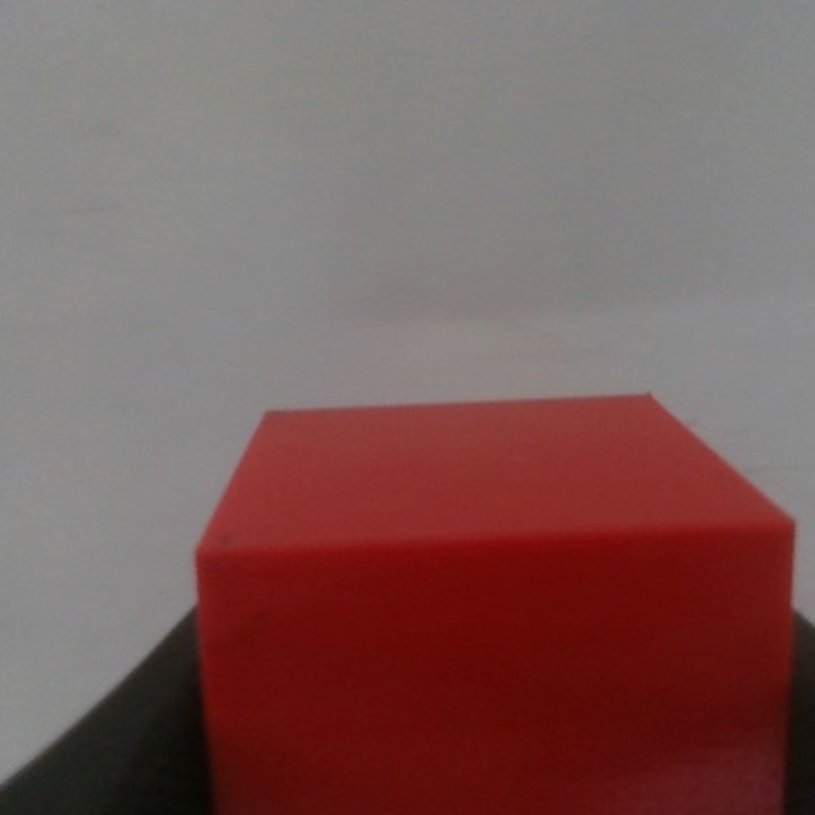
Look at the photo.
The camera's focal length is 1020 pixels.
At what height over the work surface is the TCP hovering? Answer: 71 mm
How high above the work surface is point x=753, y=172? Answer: 0 mm
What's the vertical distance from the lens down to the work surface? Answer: 181 mm
